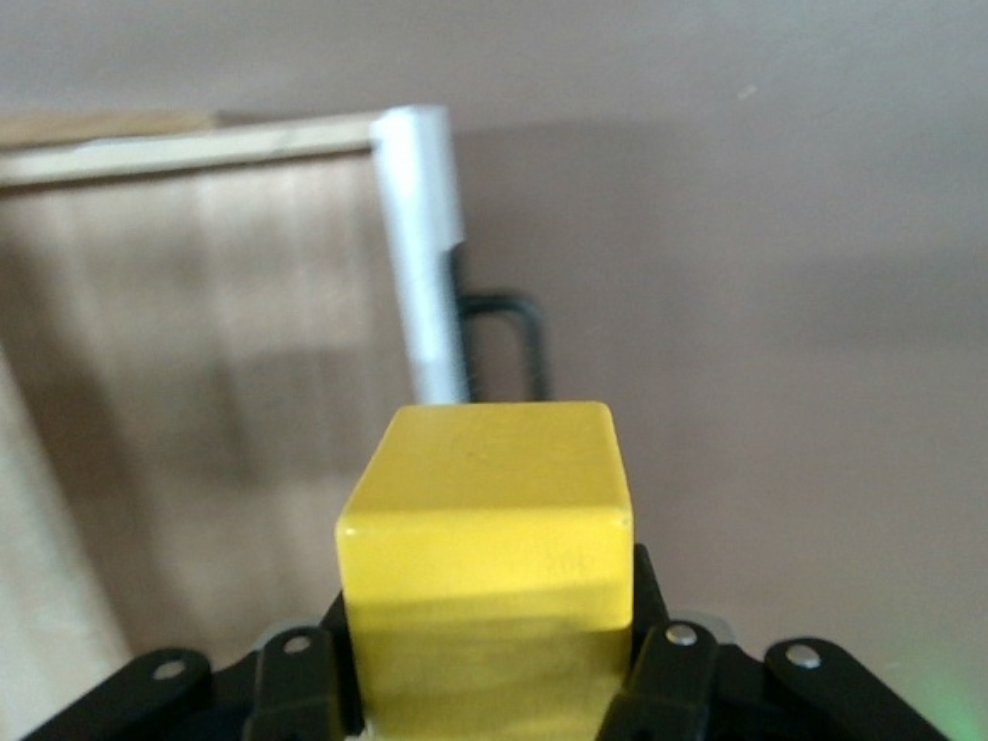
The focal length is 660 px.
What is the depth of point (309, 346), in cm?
30.9
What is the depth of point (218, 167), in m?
0.28
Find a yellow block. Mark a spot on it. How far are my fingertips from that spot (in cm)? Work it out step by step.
Where the fingertips would meet: at (505, 574), depth ~ 16.4 cm
Yellow block: at (486, 523), depth ~ 12.2 cm
Ahead = object depth - fingertip depth = 12.2 - 16.4 = -4.2 cm
Right of the fingertips ~ -0.1 cm
Down from the fingertips ~ -2.5 cm
Distance = sqrt(ahead**2 + right**2 + down**2) = sqrt((-4.2)**2 + (-0.1)**2 + (-2.5)**2) = 4.9 cm
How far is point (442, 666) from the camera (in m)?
0.13
